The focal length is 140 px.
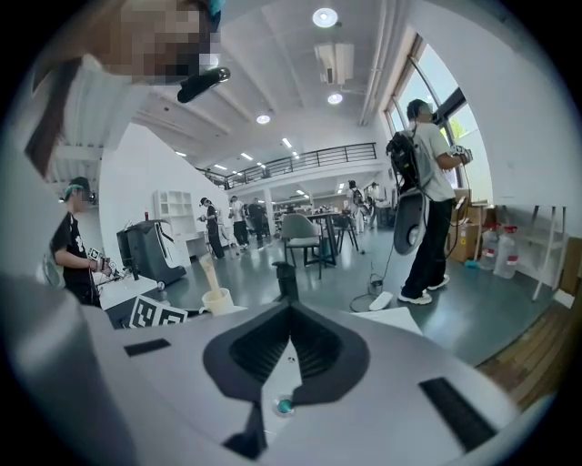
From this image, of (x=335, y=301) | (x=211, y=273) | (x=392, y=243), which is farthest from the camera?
(x=392, y=243)

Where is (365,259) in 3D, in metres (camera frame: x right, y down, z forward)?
(1.106, 0.388, 1.973)

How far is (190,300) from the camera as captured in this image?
51.68 inches

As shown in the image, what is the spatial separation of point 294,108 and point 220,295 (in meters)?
7.996

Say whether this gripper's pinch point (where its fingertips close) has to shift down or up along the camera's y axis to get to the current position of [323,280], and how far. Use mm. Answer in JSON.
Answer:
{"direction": "down", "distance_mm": 492}

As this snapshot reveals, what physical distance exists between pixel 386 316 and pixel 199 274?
278.8 cm

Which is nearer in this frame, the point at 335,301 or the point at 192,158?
the point at 335,301

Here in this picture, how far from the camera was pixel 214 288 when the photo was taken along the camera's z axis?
384mm

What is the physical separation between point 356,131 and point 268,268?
697.6cm

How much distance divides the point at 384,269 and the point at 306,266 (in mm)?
1105

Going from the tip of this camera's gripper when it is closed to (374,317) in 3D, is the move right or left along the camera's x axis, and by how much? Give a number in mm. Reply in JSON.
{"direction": "right", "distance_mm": 229}

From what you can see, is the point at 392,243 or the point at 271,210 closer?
the point at 392,243

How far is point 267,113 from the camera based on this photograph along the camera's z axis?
548.2cm

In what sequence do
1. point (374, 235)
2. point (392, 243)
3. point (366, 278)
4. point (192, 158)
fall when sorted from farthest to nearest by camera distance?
point (192, 158)
point (374, 235)
point (392, 243)
point (366, 278)

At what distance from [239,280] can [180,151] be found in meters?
8.696

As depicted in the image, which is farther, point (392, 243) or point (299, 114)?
point (299, 114)

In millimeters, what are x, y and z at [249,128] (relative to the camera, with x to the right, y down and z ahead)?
(-2333, -5607, 6004)

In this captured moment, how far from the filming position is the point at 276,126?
582.4 cm

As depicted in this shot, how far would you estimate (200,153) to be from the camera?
22.289 feet

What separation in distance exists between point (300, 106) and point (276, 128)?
159.1 centimetres

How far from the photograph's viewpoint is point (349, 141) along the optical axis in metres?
5.395

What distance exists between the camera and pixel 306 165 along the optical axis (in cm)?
583.1

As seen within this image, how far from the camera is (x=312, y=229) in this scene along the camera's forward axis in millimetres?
1487

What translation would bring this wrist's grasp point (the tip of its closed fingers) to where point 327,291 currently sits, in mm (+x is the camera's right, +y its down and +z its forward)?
(352, 524, 1207)

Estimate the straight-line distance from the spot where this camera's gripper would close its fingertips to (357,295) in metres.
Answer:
1.316

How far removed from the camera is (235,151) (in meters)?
6.649

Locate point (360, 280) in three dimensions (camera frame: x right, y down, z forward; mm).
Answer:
(751, 516, 1413)
